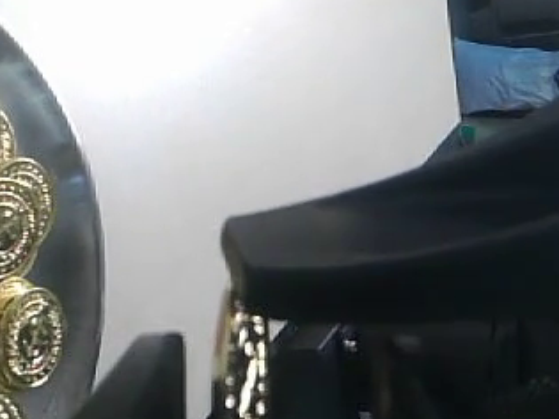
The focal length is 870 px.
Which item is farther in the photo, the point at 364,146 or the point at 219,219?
the point at 364,146

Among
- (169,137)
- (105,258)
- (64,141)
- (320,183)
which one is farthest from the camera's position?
(320,183)

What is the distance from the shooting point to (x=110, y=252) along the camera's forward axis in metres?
0.365

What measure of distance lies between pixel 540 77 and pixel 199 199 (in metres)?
3.196

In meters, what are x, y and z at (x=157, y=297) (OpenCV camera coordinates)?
(-0.055, 0.039, 0.396)

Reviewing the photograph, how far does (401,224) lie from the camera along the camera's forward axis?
0.131m

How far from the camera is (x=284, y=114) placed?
52.2 centimetres

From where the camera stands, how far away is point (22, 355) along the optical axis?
305 millimetres

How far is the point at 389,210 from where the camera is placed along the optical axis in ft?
0.450

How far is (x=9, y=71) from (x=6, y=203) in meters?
0.045

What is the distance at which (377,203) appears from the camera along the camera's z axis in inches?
5.50

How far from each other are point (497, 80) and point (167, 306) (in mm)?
3241

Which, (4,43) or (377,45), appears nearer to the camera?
(4,43)

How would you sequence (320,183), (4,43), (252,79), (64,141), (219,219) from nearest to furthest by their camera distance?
(4,43), (64,141), (219,219), (252,79), (320,183)

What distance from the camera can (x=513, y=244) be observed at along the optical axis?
0.114 m

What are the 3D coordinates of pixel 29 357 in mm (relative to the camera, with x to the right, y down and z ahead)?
(-87, 51, 307)

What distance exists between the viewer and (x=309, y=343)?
1.696 feet

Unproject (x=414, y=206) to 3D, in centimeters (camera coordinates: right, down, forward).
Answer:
(2.1, 0.0, 13.7)

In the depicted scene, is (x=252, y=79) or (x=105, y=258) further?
(x=252, y=79)

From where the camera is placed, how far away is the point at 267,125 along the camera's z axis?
50.0 centimetres

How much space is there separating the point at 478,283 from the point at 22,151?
228mm

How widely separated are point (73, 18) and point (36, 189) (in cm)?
7.6
